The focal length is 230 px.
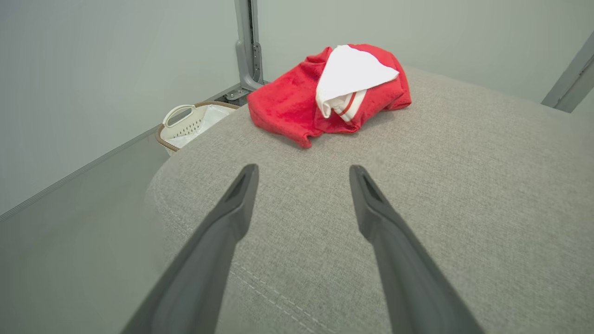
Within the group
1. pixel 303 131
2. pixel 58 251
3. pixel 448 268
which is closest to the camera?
pixel 448 268

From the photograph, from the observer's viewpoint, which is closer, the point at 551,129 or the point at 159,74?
the point at 551,129

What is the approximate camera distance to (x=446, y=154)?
0.240m

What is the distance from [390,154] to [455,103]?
0.571ft

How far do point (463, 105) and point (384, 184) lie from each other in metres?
0.216

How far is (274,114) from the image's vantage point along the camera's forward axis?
26.2cm

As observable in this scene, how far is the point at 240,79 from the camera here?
3.149 feet

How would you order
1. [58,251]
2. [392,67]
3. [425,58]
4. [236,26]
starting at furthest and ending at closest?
1. [236,26]
2. [425,58]
3. [58,251]
4. [392,67]

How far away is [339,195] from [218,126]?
173 mm

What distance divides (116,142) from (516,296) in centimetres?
86.3

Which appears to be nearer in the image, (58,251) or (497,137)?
(497,137)

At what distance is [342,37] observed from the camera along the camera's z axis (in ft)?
2.445

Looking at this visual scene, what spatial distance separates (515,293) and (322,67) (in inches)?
10.54

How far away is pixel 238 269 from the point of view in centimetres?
17.3

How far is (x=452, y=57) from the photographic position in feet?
2.066

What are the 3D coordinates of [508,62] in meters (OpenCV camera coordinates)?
(0.553, -0.252, 0.573)

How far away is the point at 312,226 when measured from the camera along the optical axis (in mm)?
188

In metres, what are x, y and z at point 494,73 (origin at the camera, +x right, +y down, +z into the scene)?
(0.537, -0.233, 0.602)

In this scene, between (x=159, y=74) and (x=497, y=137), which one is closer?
(x=497, y=137)

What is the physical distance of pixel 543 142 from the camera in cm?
26.3

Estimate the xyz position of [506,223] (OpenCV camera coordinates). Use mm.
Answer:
(175, 56, 184)

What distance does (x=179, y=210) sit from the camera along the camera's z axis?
206mm

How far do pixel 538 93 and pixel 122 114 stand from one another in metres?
1.152
